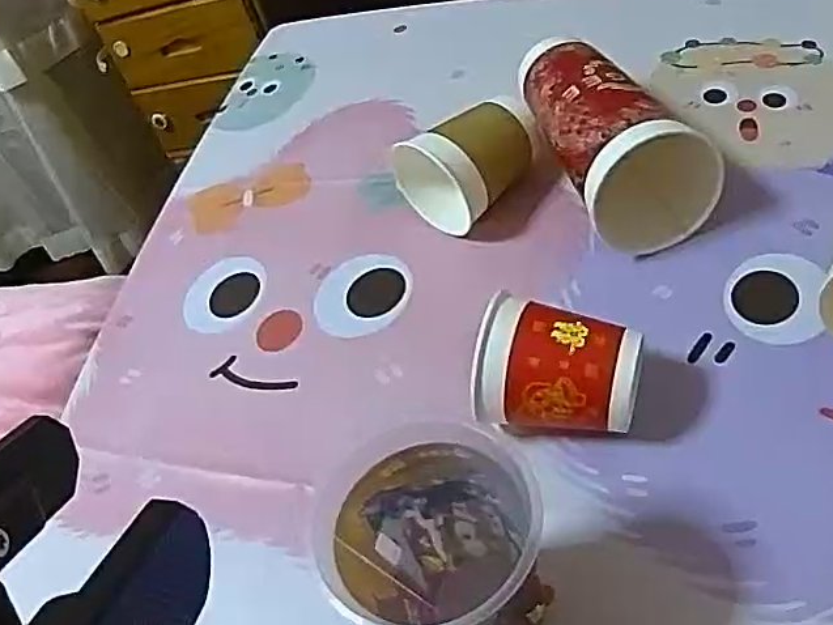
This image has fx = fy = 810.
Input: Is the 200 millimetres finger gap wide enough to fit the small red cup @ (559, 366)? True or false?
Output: True
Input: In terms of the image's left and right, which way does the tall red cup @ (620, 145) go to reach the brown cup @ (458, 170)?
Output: Left
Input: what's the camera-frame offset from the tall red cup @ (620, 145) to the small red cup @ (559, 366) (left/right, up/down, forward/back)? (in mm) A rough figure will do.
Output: Left: 38 millimetres, then down: 120 millimetres, then back: 58 millimetres
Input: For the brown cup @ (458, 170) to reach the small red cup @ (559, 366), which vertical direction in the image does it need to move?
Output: Down
